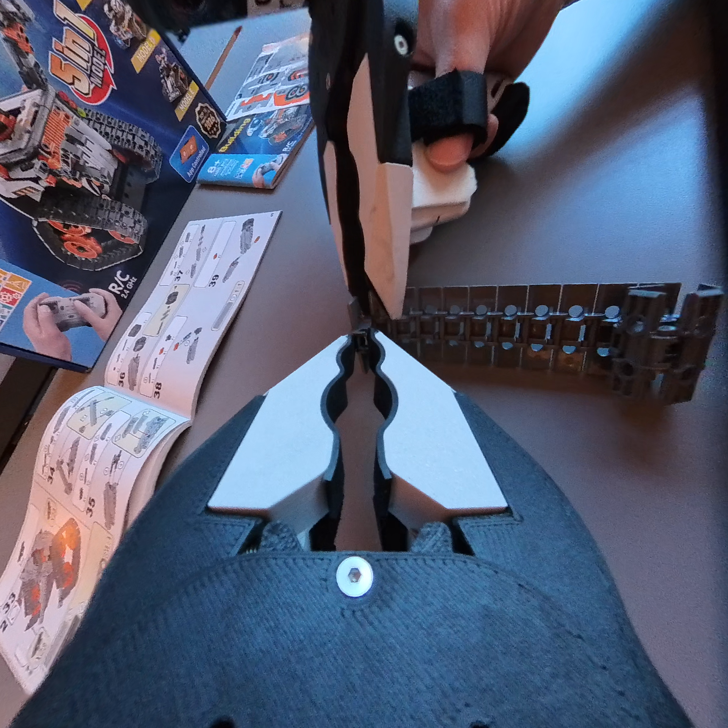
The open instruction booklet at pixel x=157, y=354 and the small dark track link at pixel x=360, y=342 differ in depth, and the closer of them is the small dark track link.
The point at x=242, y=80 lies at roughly 39.0 cm from the camera.
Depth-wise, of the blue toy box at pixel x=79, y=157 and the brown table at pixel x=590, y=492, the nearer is the brown table.
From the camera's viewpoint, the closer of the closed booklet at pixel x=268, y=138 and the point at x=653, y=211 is the point at x=653, y=211.
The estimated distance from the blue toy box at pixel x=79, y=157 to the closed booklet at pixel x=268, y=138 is 16.0 cm.
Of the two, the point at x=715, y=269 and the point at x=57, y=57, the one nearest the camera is the point at x=715, y=269.
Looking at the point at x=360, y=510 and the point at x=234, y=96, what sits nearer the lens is the point at x=360, y=510.
